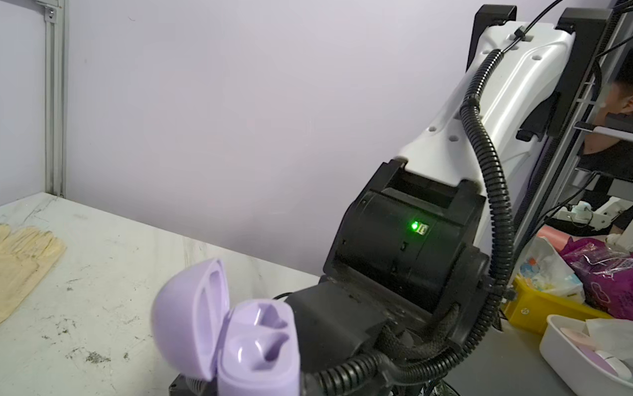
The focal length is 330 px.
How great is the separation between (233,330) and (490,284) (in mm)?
168

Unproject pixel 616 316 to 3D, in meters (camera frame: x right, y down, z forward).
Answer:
(0.536, 0.203, 0.707)

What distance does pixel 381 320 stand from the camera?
18.4cm

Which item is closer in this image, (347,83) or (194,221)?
(347,83)

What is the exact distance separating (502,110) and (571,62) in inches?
3.59

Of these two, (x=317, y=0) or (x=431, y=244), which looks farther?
(x=317, y=0)

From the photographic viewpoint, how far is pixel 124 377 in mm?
352

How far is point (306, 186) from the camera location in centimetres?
73.4

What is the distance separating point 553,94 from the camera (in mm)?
305

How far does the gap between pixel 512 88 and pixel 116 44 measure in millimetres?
720

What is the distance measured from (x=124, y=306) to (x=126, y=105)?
438 mm

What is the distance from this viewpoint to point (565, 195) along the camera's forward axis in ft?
2.334

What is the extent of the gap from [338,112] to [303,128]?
75 mm

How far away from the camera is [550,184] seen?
2.317ft

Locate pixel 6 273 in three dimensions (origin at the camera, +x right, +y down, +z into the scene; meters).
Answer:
(-0.448, 0.102, 0.417)

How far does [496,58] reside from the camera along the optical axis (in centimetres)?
27.9

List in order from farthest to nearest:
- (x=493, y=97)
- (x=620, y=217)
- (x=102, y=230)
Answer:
(x=620, y=217) > (x=102, y=230) > (x=493, y=97)

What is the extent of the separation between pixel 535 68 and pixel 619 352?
0.629 metres

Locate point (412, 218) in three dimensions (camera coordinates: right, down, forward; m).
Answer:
(0.056, 0.012, 0.219)

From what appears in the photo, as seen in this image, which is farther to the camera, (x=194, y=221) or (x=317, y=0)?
(x=194, y=221)

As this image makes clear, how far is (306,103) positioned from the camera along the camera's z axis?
68.6 centimetres

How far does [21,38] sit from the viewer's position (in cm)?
57.3

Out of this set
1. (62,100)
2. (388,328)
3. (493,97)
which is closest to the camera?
(388,328)
